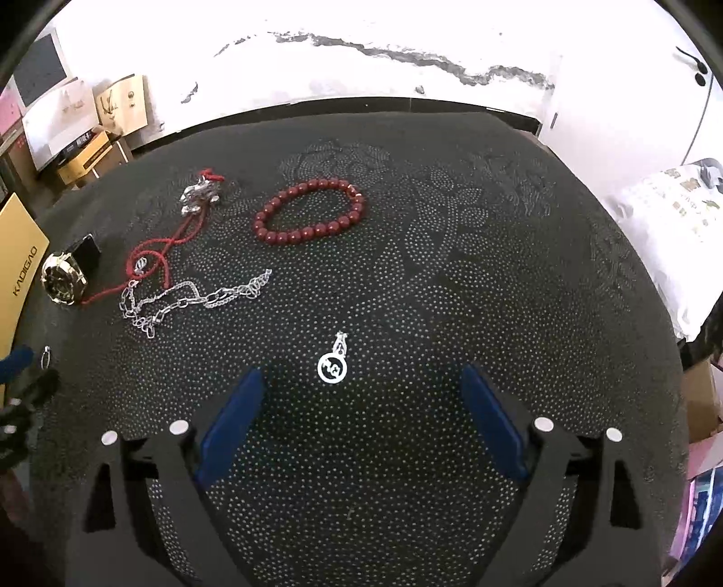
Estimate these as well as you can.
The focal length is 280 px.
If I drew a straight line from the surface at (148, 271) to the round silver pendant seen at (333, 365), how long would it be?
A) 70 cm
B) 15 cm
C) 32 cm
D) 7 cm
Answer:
B)
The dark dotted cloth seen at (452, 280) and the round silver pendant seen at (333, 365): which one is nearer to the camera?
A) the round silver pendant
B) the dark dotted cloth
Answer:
A)
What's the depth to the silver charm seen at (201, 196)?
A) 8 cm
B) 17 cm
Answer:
B)
